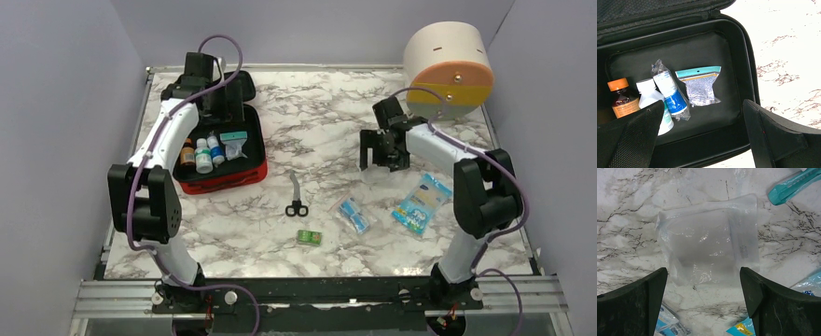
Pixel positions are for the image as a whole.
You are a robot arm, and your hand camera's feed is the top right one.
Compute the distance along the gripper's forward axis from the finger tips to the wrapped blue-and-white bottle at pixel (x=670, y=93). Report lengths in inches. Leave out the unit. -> 2.5
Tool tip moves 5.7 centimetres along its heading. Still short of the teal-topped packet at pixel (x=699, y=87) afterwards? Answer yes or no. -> yes
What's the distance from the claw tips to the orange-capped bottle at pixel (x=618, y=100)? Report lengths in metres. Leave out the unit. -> 0.167
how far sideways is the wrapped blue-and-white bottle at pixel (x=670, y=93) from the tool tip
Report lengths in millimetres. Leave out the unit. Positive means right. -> -64
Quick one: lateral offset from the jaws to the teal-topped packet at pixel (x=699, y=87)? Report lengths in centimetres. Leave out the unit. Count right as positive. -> -1.1
